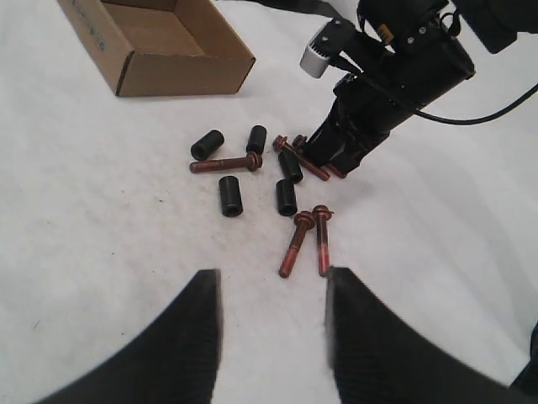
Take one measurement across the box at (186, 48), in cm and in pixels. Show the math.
True span ≈ 16.4 cm
Endpoints: (85, 48), (249, 48)
Span in pixels = 249 - 85 = 164 px
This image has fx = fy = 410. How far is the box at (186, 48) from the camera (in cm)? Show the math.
Distance from the camera = focal length · true span / span in pixels = 410 · 16.4 / 164 = 41.0 cm
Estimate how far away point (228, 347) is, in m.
0.279
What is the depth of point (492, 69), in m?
0.714
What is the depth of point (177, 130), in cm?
39.4
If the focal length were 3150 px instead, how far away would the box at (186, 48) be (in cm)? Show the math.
Distance from the camera = focal length · true span / span in pixels = 3150 · 16.4 / 164 = 315.0 cm
